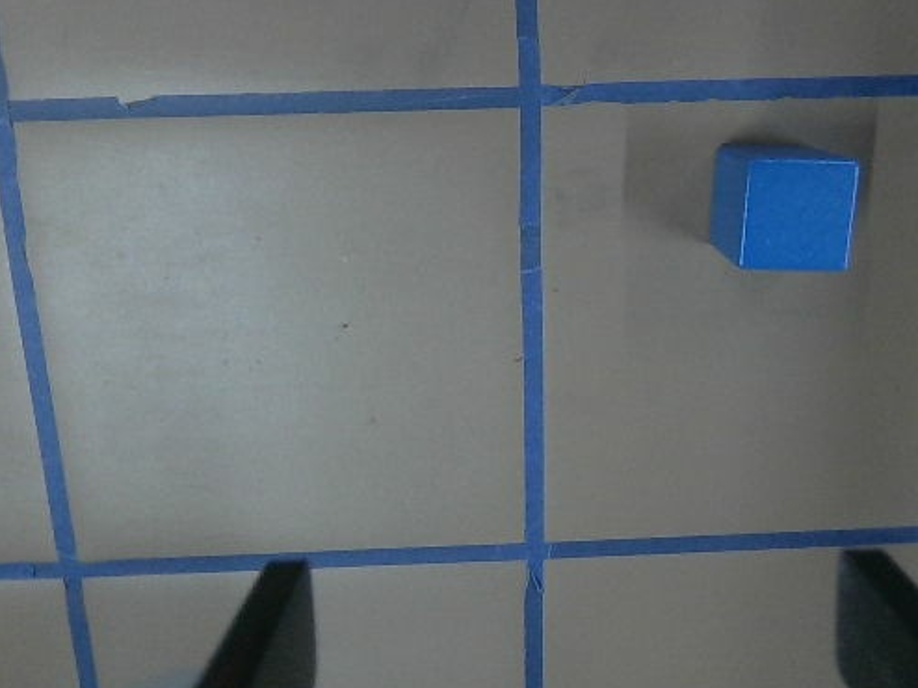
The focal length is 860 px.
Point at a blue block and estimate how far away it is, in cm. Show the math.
Pixel: (785, 198)
Opposite edges: (712, 203), (853, 213)
Apparent size = sqrt((853 - 712)**2 + (213 - 203)**2) = 141 px
Physical size ~ 6.4 cm
Depth = focal length * physical size / apparent size = 860 * 6.4 / 141 = 39.0 cm
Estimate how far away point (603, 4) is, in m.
0.396
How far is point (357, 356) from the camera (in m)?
0.432
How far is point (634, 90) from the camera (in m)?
0.406
